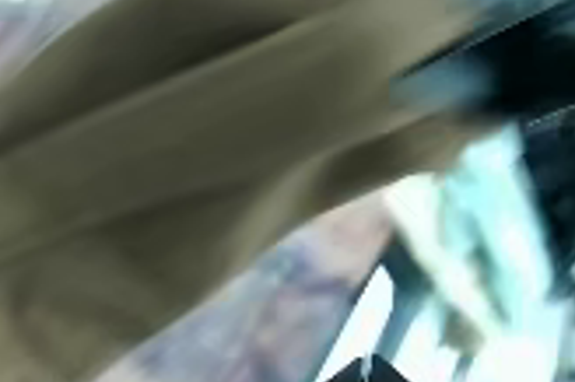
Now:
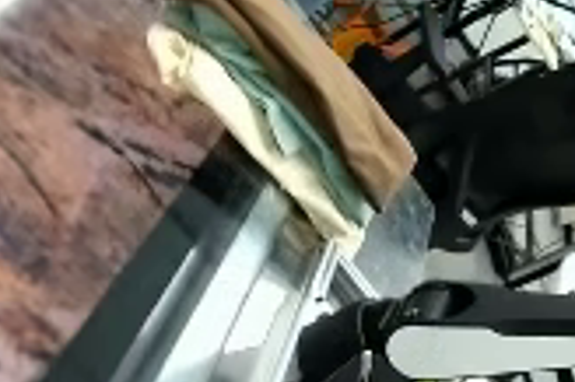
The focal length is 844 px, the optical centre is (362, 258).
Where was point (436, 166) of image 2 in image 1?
[557, 210]
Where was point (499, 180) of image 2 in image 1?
out of view
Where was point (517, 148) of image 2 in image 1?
out of view
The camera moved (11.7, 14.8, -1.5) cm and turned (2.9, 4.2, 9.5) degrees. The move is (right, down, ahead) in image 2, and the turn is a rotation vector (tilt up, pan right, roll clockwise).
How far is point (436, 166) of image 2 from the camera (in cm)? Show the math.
Same point in image 1: (557, 210)
Lens distortion: small
Corrected for the turn = (557, 210) rotated by (-2.9, -4.2, -9.5) degrees = (486, 227)
Disparity in y = 227 − 166 = 61 px
Pixels from centre = 227 − 258 = -31 px
Depth = (focal length × move down − pixels from centre × move ahead) / disparity = (844 × 14.8 − (-31) × (-1.5)) / 61 = (12491.2 − 46.5) / 61 = 12444.7 / 61 = 204.0 cm
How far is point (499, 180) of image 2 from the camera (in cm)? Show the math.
Same point in image 1: out of view, so can't triangulate
Estimated depth ≈ 202.1 cm
